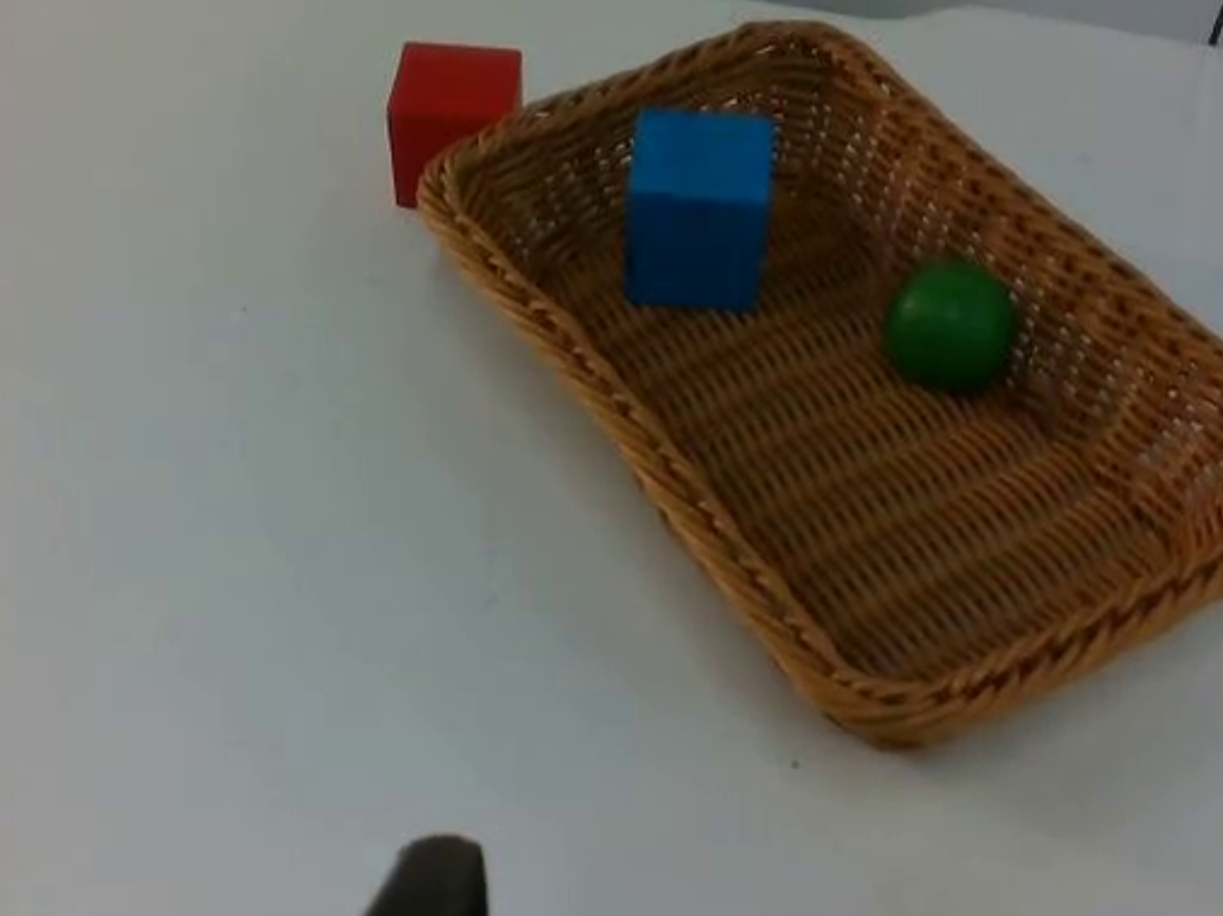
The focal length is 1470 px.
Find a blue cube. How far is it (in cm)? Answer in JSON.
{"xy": [699, 206], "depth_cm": 51.3}
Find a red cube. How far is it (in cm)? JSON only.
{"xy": [453, 117], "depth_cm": 57.7}
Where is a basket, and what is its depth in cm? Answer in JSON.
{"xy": [605, 414], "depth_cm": 45.4}
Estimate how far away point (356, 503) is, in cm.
51.2
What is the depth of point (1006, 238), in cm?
52.0
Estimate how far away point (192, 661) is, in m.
0.47
